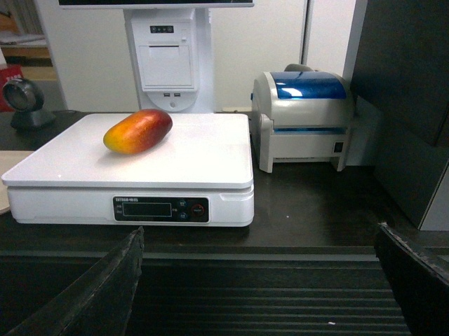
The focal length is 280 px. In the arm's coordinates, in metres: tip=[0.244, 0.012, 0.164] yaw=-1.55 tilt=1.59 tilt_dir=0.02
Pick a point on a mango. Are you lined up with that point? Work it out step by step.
Mango: at (144, 129)
Where the gripper would land if lowered straight down: below the image
Gap right in the image ~ -0.141 m
Gap up in the image ~ 0.330 m
Image right, in the arm's axes = (cos(yaw), sin(yaw)) = (cos(-1.55), sin(-1.55)) = (0.021, -1.000)
Image up, in the arm's axes = (-sin(yaw), cos(yaw)) = (1.000, 0.021)
Move = gap right * image right + gap up * image up = -0.141 * (0.021, -1.000) + 0.330 * (1.000, 0.021) = (0.327, 0.148) m
Goal = tip + move = (0.244, 0.012) + (0.327, 0.148) = (0.571, 0.160) m
Length of the move = sqrt(0.327**2 + 0.148**2) = 0.359 m
Lined up (within 0.02 m)? 0.359 >= 0.02, so no
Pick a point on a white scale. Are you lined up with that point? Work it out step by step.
White scale: at (189, 195)
Where the gripper would land if lowered straight down: below the image
Gap right in the image ~ -0.064 m
Gap up in the image ~ 0.241 m
Image right, in the arm's axes = (cos(yaw), sin(yaw)) = (cos(-1.55), sin(-1.55)) = (0.021, -1.000)
Image up, in the arm's axes = (-sin(yaw), cos(yaw)) = (1.000, 0.021)
Move = gap right * image right + gap up * image up = -0.064 * (0.021, -1.000) + 0.241 * (1.000, 0.021) = (0.240, 0.069) m
Goal = tip + move = (0.244, 0.012) + (0.240, 0.069) = (0.484, 0.081) m
Length of the move = sqrt(0.240**2 + 0.069**2) = 0.250 m
Lined up (within 0.02 m)? 0.250 >= 0.02, so no
